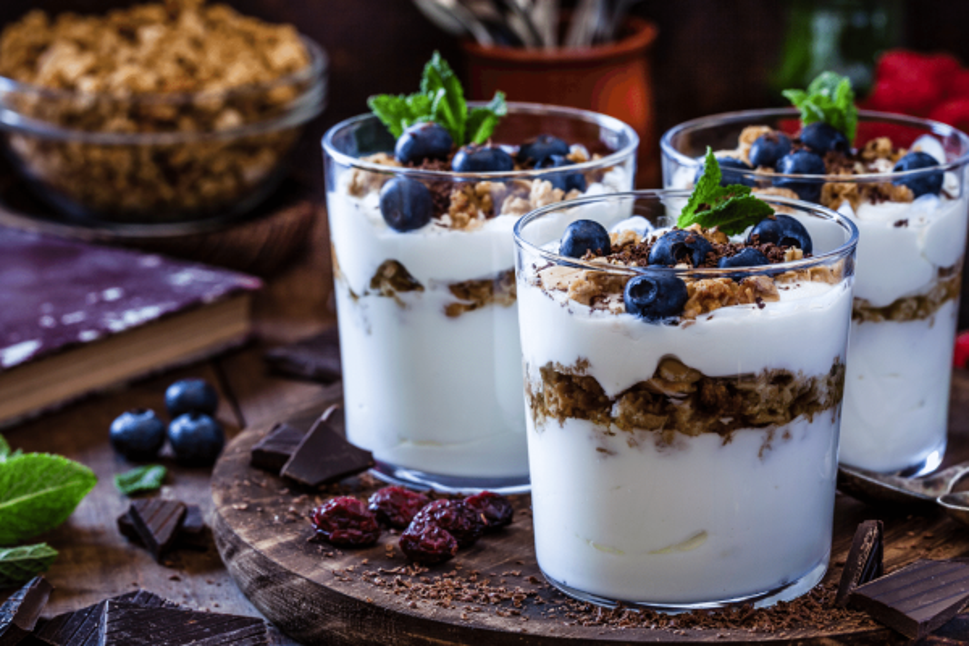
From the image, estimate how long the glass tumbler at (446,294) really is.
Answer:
10.6 centimeters
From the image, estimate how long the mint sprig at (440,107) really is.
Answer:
3.8 centimeters
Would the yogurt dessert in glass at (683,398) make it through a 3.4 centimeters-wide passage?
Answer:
no
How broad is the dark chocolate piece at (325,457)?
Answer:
2.4 centimeters
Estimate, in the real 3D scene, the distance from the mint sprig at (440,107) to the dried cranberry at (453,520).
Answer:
11.8 centimeters
